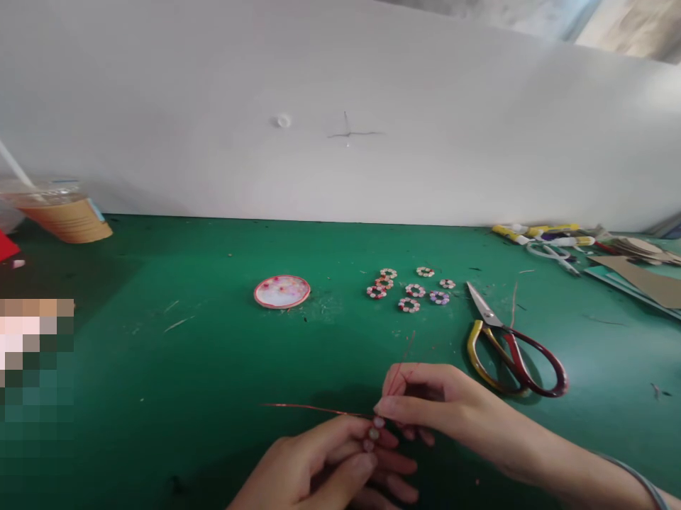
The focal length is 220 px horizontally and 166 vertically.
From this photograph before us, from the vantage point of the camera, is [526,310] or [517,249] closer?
[526,310]

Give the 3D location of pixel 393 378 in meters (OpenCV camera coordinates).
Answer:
(0.043, 0.132, 0.175)

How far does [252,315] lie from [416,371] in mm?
209

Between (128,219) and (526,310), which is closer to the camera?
(526,310)

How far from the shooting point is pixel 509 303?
1.101 feet

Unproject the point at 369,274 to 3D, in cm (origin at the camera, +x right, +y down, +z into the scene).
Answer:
(5.0, 4.4, 37.2)

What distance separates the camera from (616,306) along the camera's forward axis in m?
0.351

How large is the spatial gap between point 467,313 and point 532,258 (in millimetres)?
312

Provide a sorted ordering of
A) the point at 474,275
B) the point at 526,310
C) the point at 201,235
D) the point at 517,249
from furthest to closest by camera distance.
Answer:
the point at 517,249
the point at 201,235
the point at 474,275
the point at 526,310

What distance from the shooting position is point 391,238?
1.634 feet

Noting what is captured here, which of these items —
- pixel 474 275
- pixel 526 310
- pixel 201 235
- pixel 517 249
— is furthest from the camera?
pixel 517 249

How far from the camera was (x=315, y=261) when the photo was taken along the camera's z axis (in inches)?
15.70

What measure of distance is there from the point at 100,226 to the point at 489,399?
63.2 cm

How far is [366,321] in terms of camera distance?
0.943 ft

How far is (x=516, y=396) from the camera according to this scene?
214 mm

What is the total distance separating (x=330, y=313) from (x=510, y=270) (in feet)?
1.224

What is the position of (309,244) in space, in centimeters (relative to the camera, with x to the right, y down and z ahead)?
(-6.2, -2.8, 44.7)

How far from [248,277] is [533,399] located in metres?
0.398

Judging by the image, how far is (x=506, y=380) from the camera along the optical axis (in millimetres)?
225

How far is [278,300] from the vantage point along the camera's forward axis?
305 millimetres

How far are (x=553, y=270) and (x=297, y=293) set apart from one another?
520mm

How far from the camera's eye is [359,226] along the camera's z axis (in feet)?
1.754

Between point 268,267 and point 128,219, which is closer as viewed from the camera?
point 268,267
